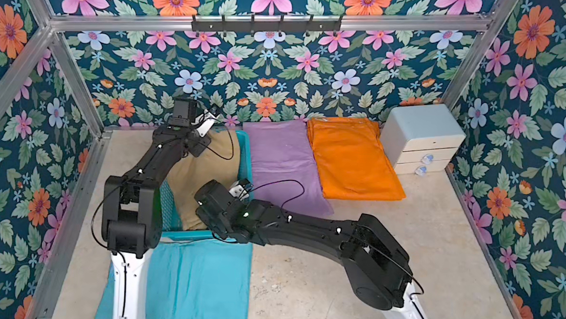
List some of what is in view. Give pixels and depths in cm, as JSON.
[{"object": "black hook rail", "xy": [252, 26], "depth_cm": 94.0}]
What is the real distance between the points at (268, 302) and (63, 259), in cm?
56.5
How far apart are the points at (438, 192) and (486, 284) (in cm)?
28.0
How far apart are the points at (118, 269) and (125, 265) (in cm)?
1.5
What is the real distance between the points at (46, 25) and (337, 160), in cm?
91.0
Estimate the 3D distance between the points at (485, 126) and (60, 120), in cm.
125.0
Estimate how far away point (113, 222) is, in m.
0.619
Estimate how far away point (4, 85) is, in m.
0.777
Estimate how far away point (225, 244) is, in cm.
94.4
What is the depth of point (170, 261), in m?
0.899
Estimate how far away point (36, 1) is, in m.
0.891
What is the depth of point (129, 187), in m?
0.636
